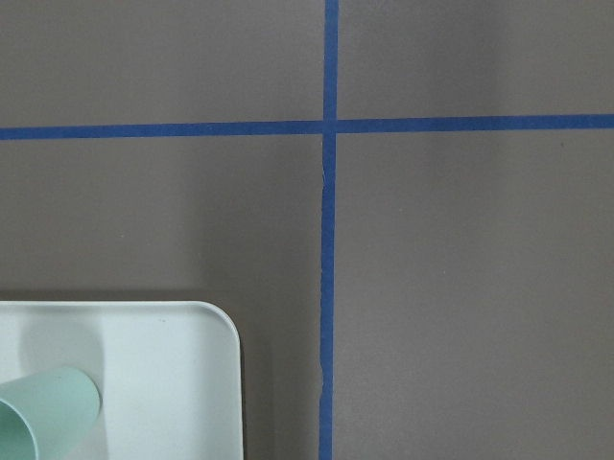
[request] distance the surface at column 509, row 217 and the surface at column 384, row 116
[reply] Around 118 millimetres.
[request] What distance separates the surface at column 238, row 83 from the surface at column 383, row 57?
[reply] Around 112 millimetres.
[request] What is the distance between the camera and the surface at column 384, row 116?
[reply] Around 330 millimetres.
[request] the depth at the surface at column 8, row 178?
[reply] Around 370 millimetres.
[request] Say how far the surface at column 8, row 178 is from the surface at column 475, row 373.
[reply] Around 407 millimetres.
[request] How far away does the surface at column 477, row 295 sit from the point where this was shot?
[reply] Around 328 millimetres.
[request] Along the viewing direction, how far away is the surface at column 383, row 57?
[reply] Around 329 millimetres.
